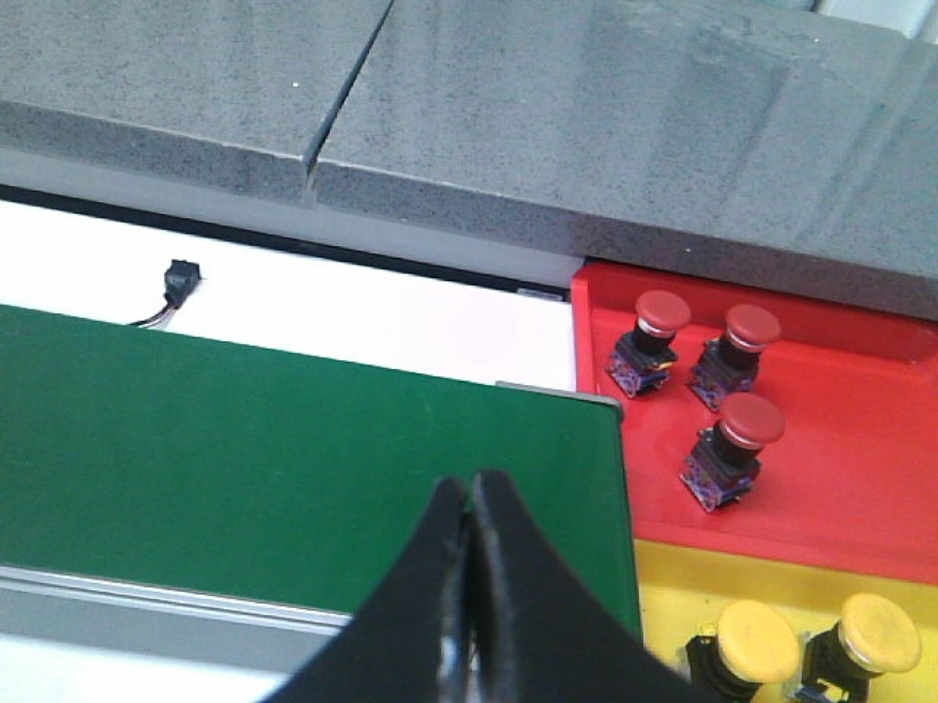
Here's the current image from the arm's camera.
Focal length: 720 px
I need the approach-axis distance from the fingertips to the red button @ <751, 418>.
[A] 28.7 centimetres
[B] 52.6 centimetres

A

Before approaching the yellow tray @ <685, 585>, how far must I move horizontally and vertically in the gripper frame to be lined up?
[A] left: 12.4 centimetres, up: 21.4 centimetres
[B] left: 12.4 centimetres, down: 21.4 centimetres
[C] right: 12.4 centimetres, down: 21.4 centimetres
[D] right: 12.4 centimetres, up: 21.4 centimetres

C

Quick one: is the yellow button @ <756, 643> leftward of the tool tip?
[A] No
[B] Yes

A

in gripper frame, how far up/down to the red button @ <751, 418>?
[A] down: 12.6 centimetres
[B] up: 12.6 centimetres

A

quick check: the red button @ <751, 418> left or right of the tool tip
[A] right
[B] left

A

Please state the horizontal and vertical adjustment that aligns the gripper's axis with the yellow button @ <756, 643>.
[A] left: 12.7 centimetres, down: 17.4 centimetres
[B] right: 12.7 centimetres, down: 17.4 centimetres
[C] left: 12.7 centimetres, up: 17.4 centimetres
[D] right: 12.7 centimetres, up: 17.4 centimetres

B

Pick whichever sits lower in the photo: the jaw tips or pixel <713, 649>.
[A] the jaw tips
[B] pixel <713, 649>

B

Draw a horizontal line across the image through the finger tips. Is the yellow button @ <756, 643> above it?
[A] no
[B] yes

A

